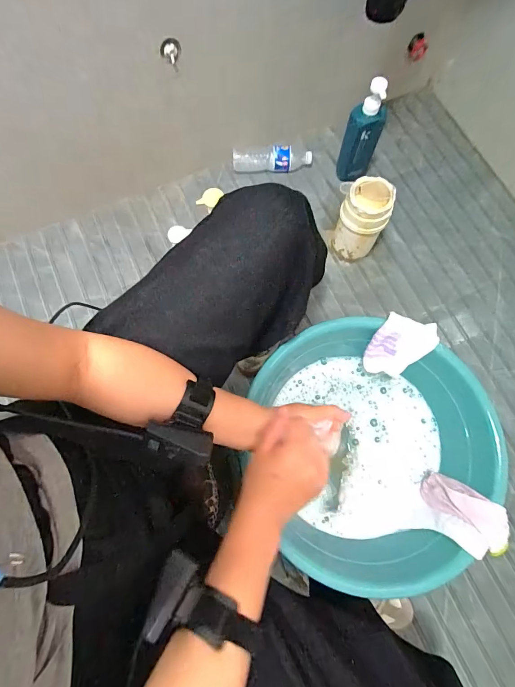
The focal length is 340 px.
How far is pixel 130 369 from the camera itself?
366 millimetres

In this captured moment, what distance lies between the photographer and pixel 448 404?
1.996ft

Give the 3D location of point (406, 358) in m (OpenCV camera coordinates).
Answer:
(0.256, 0.026, 0.585)

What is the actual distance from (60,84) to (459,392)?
2.949 feet

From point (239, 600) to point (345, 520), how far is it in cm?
35.0

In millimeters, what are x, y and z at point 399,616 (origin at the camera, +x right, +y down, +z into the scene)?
(278, 535, 669)

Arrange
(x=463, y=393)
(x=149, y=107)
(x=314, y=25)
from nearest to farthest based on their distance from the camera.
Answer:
(x=463, y=393), (x=149, y=107), (x=314, y=25)

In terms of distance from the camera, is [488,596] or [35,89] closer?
[35,89]

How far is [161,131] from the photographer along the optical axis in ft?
2.374

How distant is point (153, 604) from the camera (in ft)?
1.024

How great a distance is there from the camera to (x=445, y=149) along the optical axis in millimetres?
991

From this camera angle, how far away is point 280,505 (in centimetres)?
35.0

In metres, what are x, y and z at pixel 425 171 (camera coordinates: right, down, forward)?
(0.482, -0.492, 0.979)

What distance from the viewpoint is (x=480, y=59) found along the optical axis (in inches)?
35.55

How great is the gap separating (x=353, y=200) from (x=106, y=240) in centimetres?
65.9

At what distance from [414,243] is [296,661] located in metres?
0.896

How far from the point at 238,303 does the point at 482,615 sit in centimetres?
86.1

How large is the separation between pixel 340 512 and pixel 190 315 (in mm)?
458

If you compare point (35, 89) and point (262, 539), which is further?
point (35, 89)

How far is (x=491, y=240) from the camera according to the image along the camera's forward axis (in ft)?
3.001

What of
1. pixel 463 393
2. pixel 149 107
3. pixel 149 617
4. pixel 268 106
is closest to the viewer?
pixel 149 617

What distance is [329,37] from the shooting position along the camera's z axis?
0.800 metres
